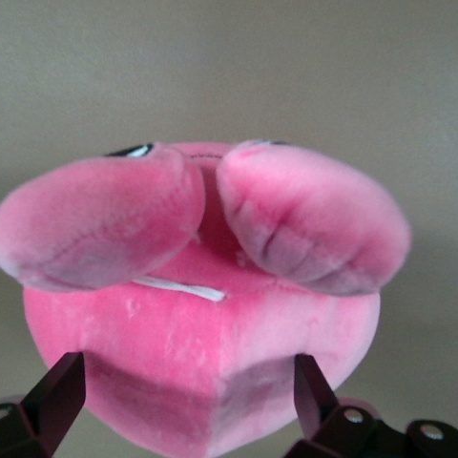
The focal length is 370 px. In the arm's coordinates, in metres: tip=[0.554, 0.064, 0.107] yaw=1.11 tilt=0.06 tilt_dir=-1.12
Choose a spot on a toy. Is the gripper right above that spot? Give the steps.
Toy: pixel (189, 264)
Spot straight below the gripper: (193, 364)
Error right in the picture ≈ 0.003 m
Error up in the picture ≈ 0.055 m
Picture right, in the arm's axes = (cos(yaw), sin(yaw)) = (cos(1.11), sin(1.11)) = (0.445, 0.896)
Picture up, in the arm's axes = (-sin(yaw), cos(yaw)) = (-0.896, 0.445)
Move = error right × picture right + error up × picture up = 0.003 × (0.445, 0.896) + 0.055 × (-0.896, 0.445) = (-0.048, 0.027) m
Target = tip + move = (0.554, 0.064) + (-0.048, 0.027) = (0.506, 0.091) m
Length of the move = √((-0.048)² + 0.027²) = 0.055 m
Lined up (within 0.02 m)? 0.055 ≥ 0.02, so no
